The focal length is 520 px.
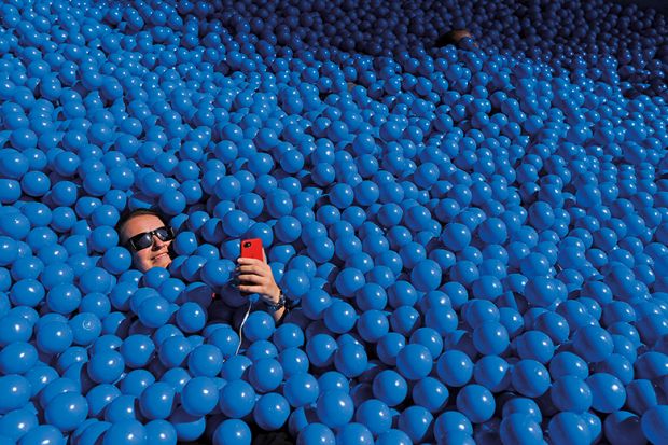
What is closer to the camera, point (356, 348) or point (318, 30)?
point (356, 348)

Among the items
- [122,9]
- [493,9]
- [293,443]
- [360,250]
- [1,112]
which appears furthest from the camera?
[493,9]

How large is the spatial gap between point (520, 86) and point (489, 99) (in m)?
0.18

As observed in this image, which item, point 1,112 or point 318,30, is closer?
point 1,112

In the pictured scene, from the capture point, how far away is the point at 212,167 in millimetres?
2137

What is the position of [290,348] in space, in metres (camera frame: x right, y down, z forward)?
(-0.13, 0.38, 1.56)

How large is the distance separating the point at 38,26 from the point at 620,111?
3.15m

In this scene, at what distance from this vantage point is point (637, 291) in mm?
1734

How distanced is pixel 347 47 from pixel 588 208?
5.95 ft

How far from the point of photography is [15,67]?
253cm

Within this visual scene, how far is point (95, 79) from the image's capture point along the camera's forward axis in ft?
8.11

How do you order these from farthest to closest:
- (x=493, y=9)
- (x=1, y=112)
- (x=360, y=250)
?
1. (x=493, y=9)
2. (x=1, y=112)
3. (x=360, y=250)

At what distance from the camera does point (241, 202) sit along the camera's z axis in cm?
198

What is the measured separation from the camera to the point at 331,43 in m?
3.33

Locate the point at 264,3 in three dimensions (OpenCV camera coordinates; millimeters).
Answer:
(-470, -1480, 3510)

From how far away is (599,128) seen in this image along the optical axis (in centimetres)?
258

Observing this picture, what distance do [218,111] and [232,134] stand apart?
0.24 metres

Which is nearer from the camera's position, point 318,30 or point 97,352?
point 97,352

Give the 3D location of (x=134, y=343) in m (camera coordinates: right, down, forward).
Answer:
(-0.59, 0.36, 1.53)

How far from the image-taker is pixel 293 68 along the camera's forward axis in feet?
9.62

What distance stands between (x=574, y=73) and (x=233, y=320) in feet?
8.37

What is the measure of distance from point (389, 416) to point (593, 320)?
72cm

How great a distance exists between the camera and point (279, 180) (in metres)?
2.19
